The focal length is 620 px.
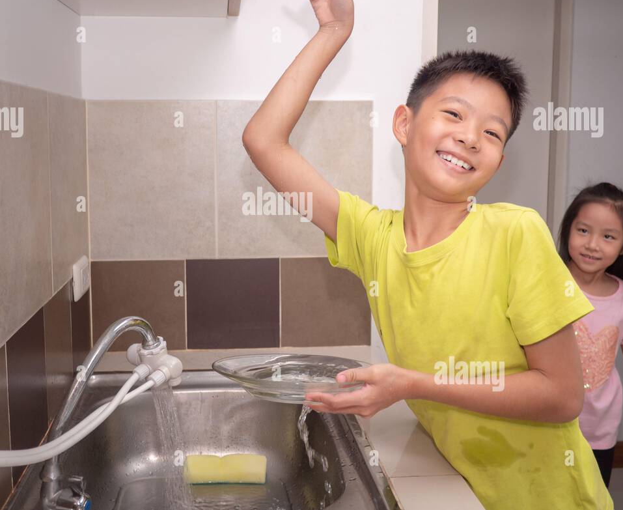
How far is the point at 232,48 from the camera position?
129 centimetres

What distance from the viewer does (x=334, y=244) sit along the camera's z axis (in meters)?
1.06

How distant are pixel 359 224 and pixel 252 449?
477 millimetres

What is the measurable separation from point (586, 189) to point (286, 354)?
1.06 m

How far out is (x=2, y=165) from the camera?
30.1 inches

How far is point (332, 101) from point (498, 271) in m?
0.58

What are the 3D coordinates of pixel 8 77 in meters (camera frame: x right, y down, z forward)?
(-0.41, -0.24, 0.81)

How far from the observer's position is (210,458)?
1067 mm

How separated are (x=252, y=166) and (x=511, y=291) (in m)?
0.63

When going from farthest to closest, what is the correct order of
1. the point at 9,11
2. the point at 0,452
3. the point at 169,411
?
1. the point at 169,411
2. the point at 9,11
3. the point at 0,452

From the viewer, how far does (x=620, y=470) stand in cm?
254

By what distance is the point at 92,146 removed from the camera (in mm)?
1270

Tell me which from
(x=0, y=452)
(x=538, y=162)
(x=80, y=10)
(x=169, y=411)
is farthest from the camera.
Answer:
(x=538, y=162)

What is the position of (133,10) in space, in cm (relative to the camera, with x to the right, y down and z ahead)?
(-35, -48, 120)

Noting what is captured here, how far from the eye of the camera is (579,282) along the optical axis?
1.70m

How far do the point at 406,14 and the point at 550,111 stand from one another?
1261mm

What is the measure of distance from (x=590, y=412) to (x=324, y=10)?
1.20 m

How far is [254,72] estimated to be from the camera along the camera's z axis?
1291mm

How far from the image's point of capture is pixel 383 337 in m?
1.06

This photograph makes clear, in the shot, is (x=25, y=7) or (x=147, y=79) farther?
(x=147, y=79)

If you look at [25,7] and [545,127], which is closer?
[25,7]

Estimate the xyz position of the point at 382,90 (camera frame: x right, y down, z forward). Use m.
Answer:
(0.15, -0.35, 1.32)

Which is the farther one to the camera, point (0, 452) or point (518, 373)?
point (518, 373)
